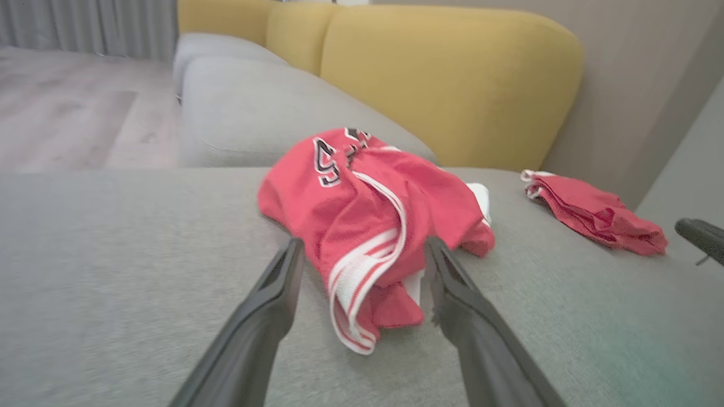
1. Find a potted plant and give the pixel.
potted plant not found
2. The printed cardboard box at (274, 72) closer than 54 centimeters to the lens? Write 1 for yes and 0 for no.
not in view
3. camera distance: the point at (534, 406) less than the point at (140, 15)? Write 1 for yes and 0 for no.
1
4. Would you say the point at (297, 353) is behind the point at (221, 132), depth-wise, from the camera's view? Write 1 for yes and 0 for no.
0
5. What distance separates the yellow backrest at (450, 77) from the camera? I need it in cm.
roughly 80.2 centimeters
